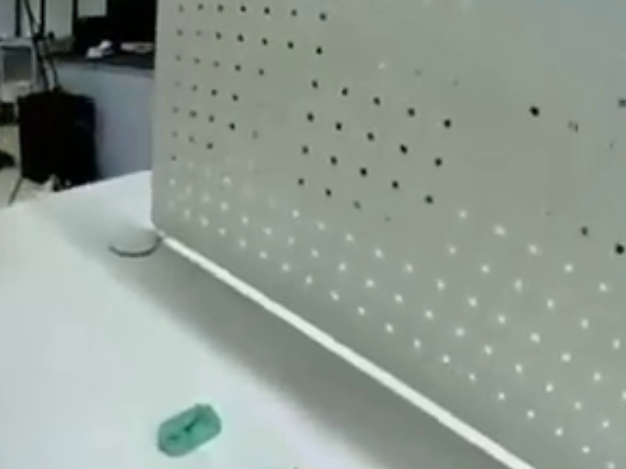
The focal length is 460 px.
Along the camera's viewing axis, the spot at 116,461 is 23.7 cm out.
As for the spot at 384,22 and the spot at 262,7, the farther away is the spot at 262,7.
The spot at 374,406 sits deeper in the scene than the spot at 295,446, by 4.9 cm.
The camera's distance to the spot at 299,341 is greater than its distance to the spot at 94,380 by 9.3 cm.
